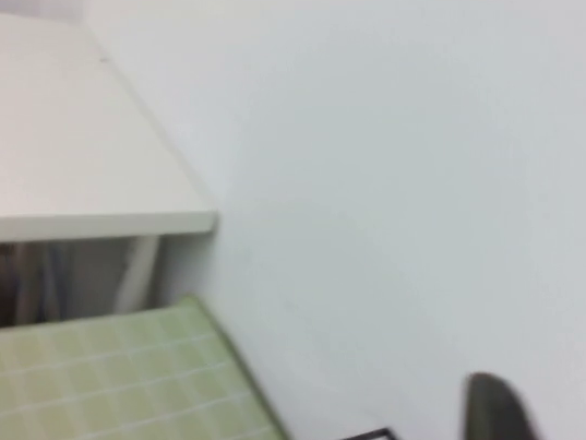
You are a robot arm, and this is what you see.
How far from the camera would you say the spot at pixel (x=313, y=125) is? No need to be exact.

69 cm

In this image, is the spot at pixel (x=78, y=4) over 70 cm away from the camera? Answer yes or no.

Yes

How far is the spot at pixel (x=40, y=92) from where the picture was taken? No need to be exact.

103 cm

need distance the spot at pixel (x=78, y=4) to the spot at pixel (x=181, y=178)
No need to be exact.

58 cm

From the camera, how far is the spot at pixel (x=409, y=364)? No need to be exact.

59 cm

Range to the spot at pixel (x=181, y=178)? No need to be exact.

94 cm

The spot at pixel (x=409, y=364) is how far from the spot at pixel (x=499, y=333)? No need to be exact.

11 cm

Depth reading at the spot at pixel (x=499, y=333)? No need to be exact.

51 cm

